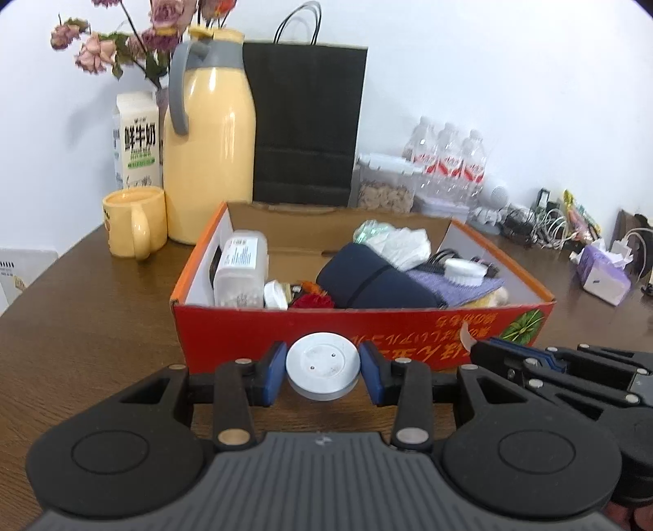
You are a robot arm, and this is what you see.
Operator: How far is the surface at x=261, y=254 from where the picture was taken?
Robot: Approximately 0.270 m.
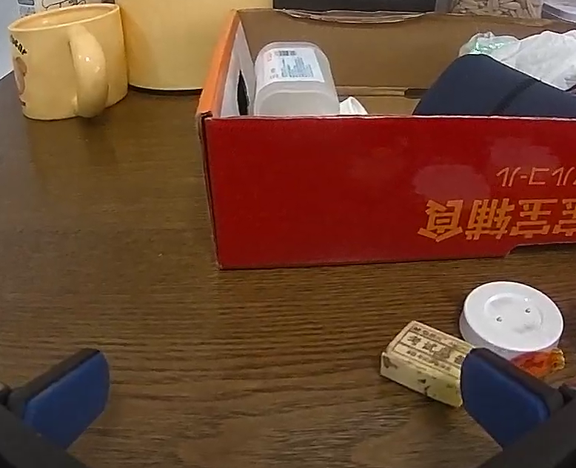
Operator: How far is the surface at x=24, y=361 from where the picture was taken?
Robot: Approximately 0.194 m.
